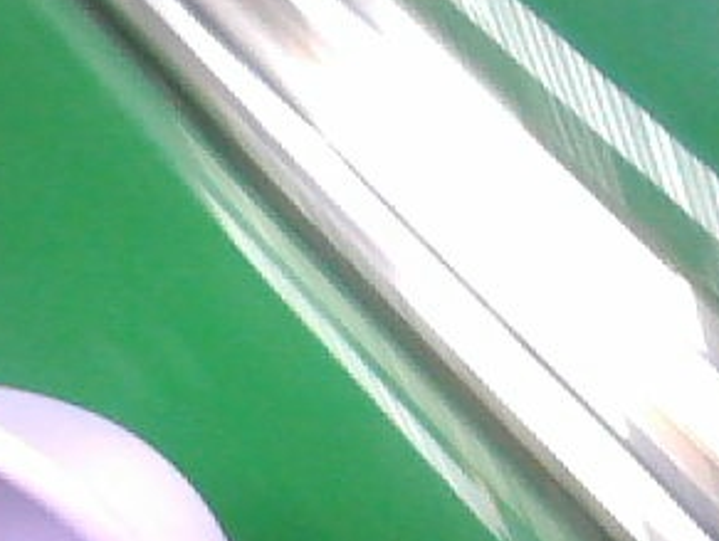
Prompt: Can you tell how far point <208, 48> is from the camera in m?
Response: ~0.38 meters.

Prompt: How far away does point <258, 198> sit from the point where this was shot in m?
Response: ~0.37 meters.

Prompt: Less than 0.76 meters between the lens and point <100, 97>? Write 1 for yes and 0 for no.
Response: 1

Prompt: Point <102, 28> and point <315, 527>: which of them is farther from the lens?
Response: Point <102, 28>.

Prompt: depth of point <30, 292>
I need it in m.
Response: ~0.34 meters.

Prompt: How far does the camera sit from point <107, 253> in m?
Response: ~0.35 meters.

